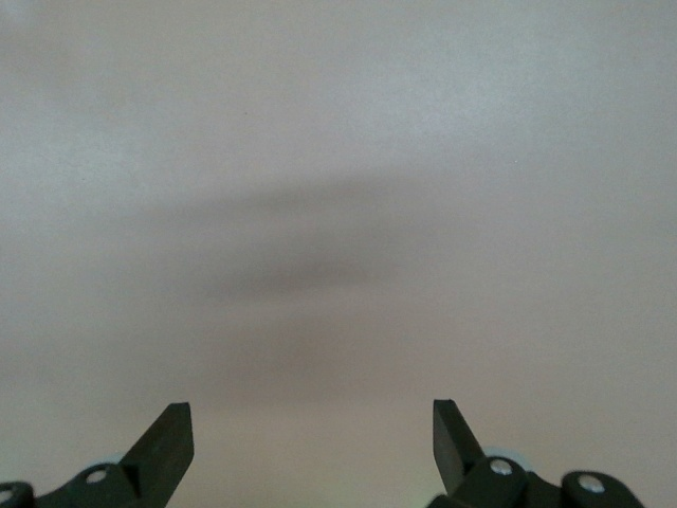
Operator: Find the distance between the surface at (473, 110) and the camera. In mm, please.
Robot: 488mm.
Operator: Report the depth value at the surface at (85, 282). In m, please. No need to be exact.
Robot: 0.60m.
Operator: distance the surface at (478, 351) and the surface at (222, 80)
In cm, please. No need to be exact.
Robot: 49cm.
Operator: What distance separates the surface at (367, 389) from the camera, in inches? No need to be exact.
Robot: 24in.
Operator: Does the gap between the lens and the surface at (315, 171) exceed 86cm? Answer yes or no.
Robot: No.
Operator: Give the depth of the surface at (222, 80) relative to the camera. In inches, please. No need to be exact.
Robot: 20in.
